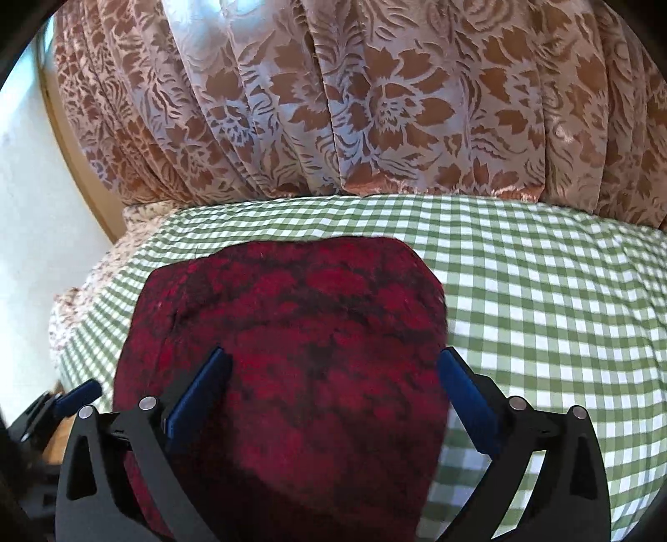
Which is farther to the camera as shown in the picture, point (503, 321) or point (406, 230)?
point (406, 230)

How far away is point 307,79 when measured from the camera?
11.75 inches

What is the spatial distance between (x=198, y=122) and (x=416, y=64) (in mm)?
421

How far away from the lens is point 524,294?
0.218 meters

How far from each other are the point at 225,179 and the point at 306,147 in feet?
0.755

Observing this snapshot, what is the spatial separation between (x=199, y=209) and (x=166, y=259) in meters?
0.185

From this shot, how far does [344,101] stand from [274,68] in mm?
119

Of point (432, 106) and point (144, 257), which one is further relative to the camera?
point (144, 257)

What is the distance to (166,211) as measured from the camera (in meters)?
0.712

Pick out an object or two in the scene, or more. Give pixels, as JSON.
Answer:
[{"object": "garment", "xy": [292, 334]}]

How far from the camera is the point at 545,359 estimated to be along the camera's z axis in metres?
0.168

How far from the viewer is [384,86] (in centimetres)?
29.5

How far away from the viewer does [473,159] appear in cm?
34.8

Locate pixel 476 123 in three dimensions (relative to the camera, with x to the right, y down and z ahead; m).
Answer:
(0.223, -0.244, 0.304)

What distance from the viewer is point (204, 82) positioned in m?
0.296

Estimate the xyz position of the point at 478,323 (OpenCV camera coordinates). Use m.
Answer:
(0.136, 0.042, 0.213)

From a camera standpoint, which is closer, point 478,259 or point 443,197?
point 478,259

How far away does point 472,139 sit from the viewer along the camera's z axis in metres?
0.323
